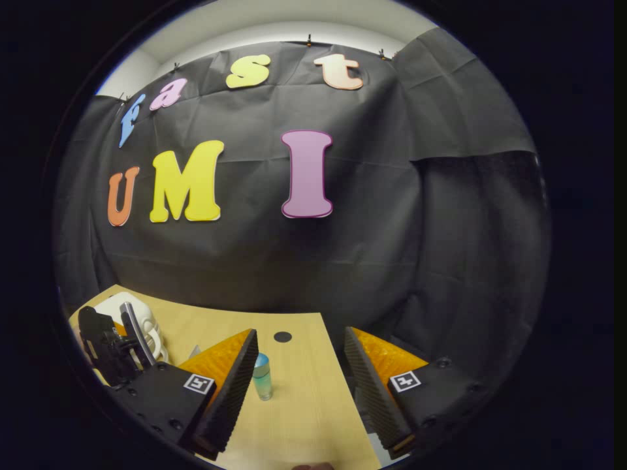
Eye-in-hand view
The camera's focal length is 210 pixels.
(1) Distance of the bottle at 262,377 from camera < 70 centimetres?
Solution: yes
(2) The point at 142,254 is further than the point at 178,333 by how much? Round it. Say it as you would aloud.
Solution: seventeen centimetres
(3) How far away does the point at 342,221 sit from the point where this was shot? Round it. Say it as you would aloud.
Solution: seventy-one centimetres
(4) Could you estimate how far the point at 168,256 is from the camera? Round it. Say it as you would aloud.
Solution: sixty-four centimetres
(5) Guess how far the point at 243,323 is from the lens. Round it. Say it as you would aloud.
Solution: sixty-one centimetres
